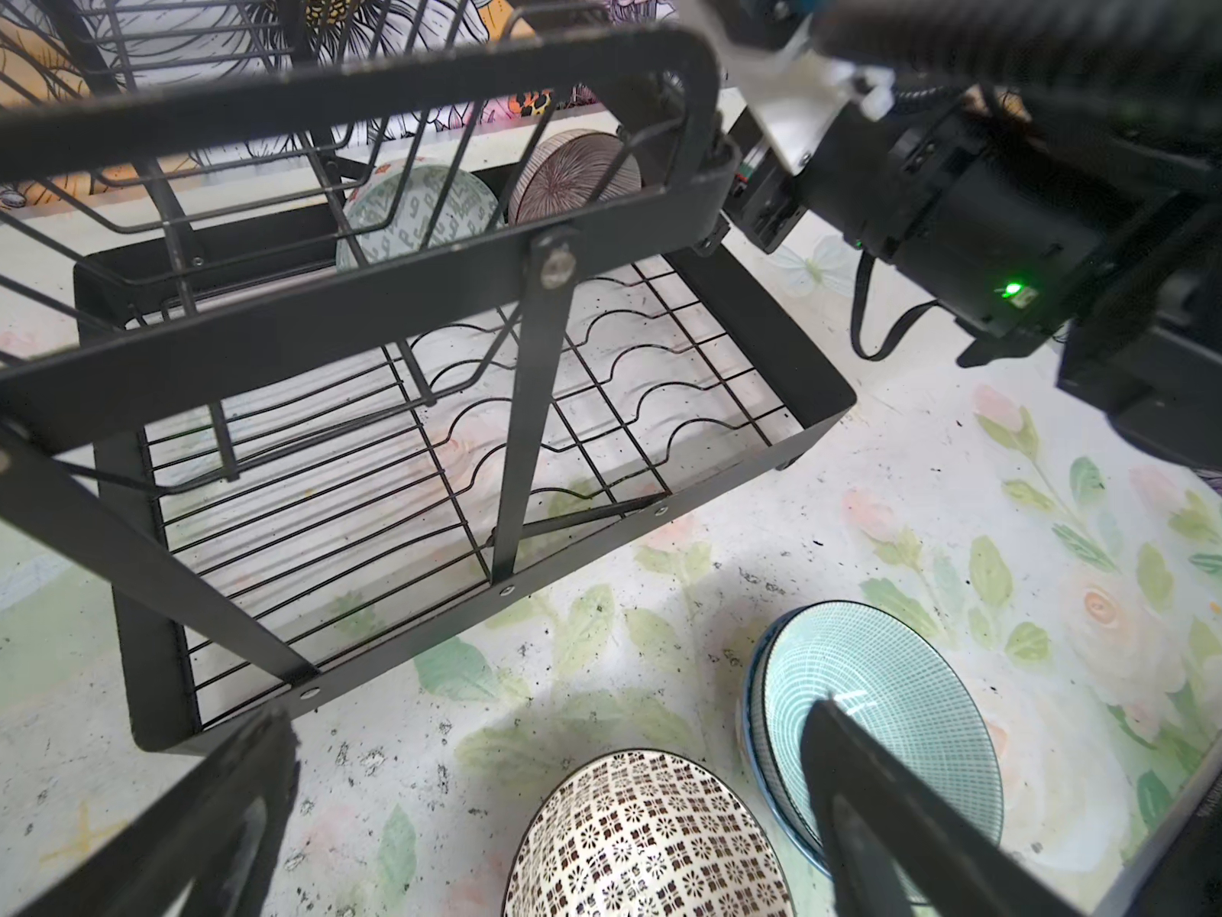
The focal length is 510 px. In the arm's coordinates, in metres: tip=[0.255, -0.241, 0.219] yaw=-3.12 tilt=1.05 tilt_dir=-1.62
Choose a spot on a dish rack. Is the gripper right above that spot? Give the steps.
Dish rack: pixel (764, 333)
Going straight down, the gripper lands at: (496, 783)
Error right in the image ≈ 0.184 m
Error up in the image ≈ 0.260 m
Image right, in the arm's axes = (cos(yaw), sin(yaw)) = (cos(-3.12), sin(-3.12)) = (-1.000, -0.022)
Image up, in the arm's axes = (-sin(yaw), cos(yaw)) = (0.022, -1.000)
Move = error right × image right + error up × image up = 0.184 × (-1.000, -0.022) + 0.260 × (0.022, -1.000) = (-0.178, -0.264) m
Goal = tip + move = (0.255, -0.241) + (-0.178, -0.264) = (0.077, -0.505) m
Distance to move = √((-0.178)² + (-0.264)²) = 0.318 m
Lined up (within 0.02 m)? 0.318 ≥ 0.02, so no
